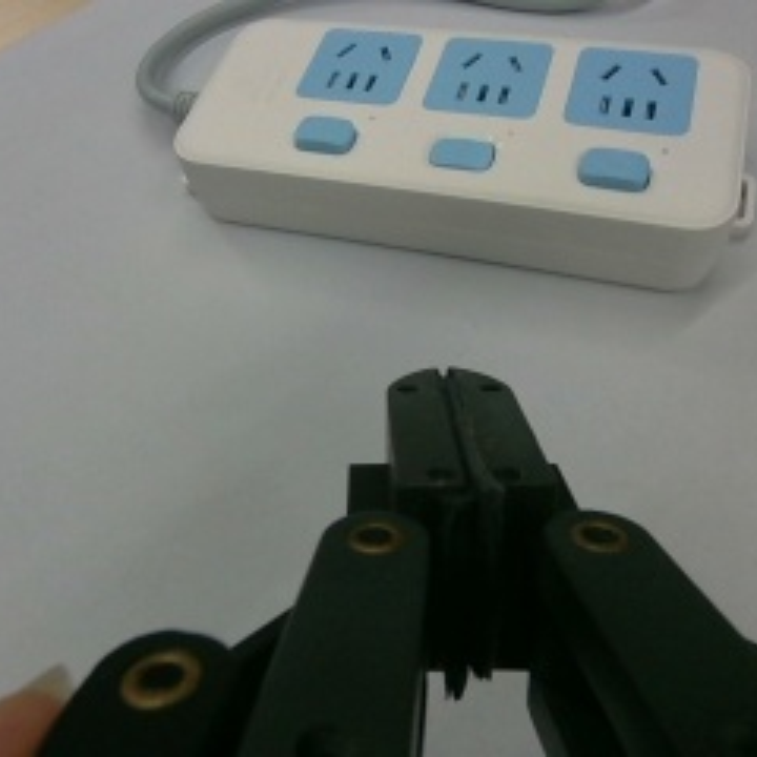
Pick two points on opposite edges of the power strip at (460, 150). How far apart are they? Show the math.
True size ≈ 16.5 cm
Opposite edges: (182, 127), (741, 174)
Apparent size = √((741 - 182)² + (174 - 127)²) = 561 px
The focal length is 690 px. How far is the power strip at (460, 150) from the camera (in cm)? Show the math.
Depth = focal length · true size / apparent size = 690 · 16.5 / 561 = 20.3 cm
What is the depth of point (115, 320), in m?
0.22
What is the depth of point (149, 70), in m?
0.27
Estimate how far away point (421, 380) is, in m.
0.11
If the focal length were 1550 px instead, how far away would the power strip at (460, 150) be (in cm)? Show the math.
Depth = focal length · true size / apparent size = 1550 · 16.5 / 561 = 45.6 cm
